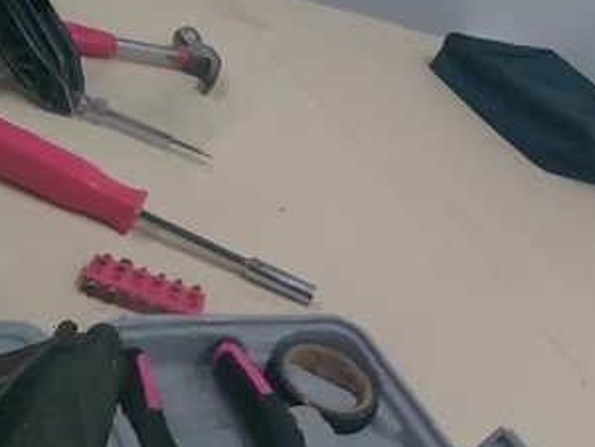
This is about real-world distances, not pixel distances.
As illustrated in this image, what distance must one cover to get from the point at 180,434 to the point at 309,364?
2.74 inches

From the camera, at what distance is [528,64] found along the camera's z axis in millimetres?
817

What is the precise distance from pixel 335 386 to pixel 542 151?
453 mm

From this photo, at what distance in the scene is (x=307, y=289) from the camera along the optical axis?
35.5cm

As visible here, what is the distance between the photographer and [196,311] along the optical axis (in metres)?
0.31

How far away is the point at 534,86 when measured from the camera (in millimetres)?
712

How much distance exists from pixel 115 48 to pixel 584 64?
54.8cm

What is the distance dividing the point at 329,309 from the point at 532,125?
413 mm

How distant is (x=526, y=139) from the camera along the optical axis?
0.69 meters

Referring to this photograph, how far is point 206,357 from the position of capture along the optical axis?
281 millimetres

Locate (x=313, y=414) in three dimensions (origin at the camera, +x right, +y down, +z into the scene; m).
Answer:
(0.006, 0.069, 0.275)

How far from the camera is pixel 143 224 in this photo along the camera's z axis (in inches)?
13.95

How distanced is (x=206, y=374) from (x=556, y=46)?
2.335 ft

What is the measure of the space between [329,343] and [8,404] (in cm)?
24.8

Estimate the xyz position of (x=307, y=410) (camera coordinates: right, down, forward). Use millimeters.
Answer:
(4, 67, 275)

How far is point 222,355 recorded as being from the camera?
0.901ft

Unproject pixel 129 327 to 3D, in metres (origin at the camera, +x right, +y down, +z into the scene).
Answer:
(-0.058, 0.036, 0.269)

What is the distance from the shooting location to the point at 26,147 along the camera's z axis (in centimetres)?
34.2
